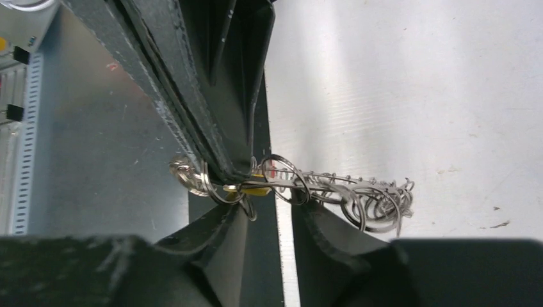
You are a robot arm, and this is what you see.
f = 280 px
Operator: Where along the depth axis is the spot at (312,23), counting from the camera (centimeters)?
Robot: about 37.8 cm
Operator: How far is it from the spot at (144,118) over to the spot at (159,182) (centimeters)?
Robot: about 11.1 cm
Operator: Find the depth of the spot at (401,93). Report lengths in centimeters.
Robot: about 32.7 cm
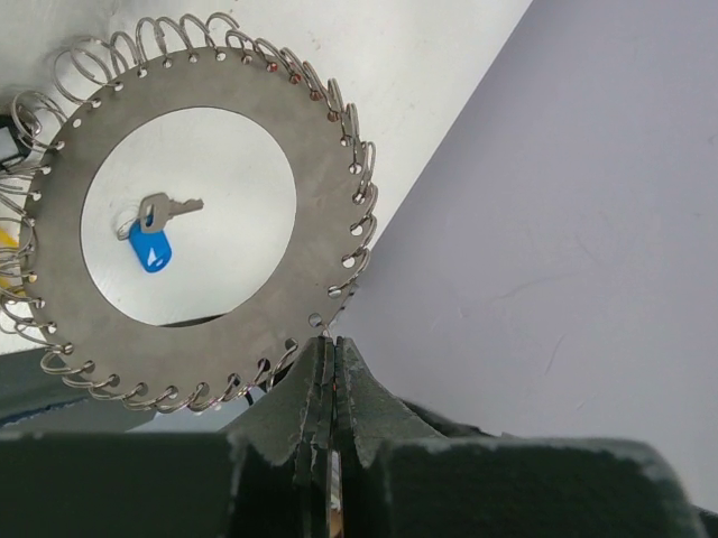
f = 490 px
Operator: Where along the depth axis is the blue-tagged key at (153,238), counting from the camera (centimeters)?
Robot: about 29.9 cm
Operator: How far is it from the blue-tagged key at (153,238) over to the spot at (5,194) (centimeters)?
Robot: about 10.4 cm
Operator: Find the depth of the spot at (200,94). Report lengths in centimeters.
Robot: about 19.9 cm
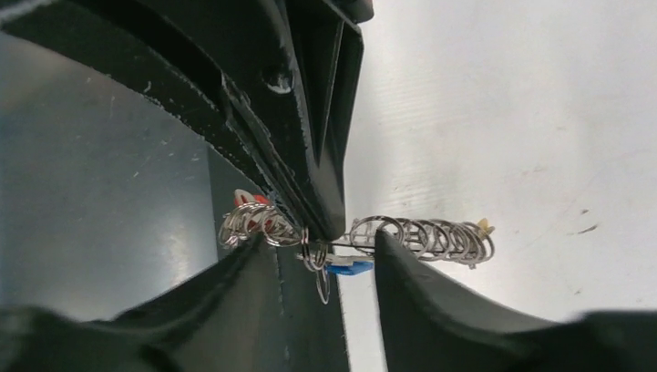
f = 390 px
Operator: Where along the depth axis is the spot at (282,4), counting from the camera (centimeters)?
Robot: about 9.8 cm
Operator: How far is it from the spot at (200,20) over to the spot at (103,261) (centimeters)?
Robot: about 45.3 cm
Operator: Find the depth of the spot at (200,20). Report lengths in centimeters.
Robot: about 8.3 cm
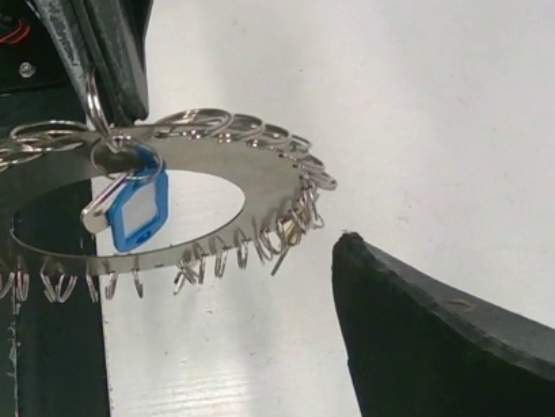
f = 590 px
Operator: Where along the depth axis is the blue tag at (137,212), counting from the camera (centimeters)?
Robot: about 17.0 cm
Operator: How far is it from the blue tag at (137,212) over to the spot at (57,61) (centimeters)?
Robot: about 35.6 cm
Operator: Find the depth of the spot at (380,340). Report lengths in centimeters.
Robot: about 12.4 cm
